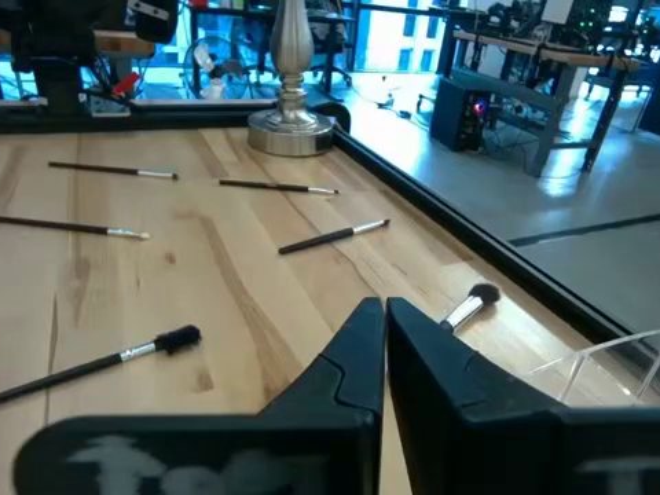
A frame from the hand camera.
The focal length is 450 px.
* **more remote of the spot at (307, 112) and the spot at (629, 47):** The spot at (629, 47)
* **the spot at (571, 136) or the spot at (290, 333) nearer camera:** The spot at (290, 333)
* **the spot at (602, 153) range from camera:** 376 cm
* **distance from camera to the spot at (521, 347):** 32 cm
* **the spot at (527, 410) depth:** 6 cm
